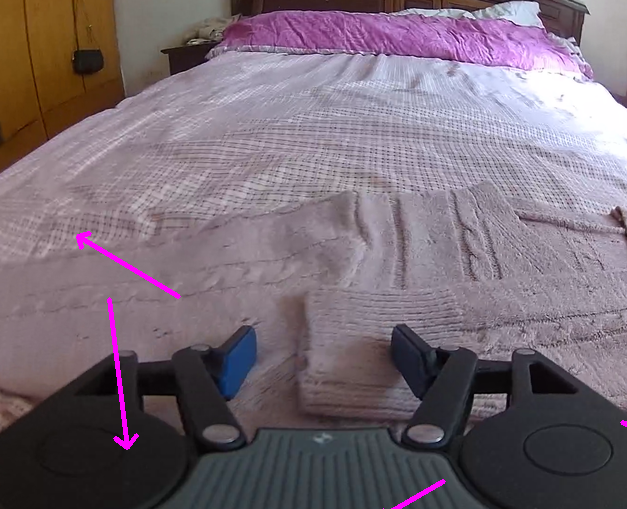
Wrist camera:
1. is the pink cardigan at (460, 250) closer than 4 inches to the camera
No.
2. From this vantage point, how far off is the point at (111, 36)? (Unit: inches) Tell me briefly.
Depth: 70 inches.
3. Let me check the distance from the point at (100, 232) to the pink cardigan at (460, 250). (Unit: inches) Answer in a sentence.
The distance is about 11 inches.
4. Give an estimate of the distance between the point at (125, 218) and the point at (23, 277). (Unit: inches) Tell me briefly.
Around 4 inches.
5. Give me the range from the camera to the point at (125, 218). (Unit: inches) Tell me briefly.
11 inches from the camera.
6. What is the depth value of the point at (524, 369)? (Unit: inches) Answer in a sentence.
The depth is 3 inches.
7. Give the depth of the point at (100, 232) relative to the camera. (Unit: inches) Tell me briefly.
Somewhere near 10 inches.
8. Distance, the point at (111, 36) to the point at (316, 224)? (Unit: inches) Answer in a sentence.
They're about 100 inches apart.
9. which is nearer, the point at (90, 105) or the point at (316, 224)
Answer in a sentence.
The point at (316, 224) is the nearer one.
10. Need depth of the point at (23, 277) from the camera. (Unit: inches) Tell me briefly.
Somewhere near 8 inches.
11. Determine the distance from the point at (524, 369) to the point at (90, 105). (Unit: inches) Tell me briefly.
Looks like 99 inches.
